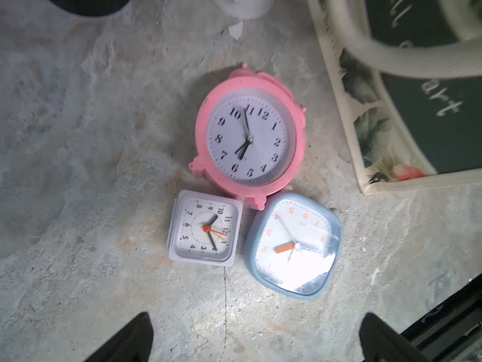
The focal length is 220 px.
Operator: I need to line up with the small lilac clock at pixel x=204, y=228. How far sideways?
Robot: 50 mm left
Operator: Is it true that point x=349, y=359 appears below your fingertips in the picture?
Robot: yes
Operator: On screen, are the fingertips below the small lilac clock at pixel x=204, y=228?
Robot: yes
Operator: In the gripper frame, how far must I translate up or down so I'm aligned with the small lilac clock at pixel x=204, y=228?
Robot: 33 mm down
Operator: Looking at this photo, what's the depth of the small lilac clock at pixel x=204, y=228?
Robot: 212 mm
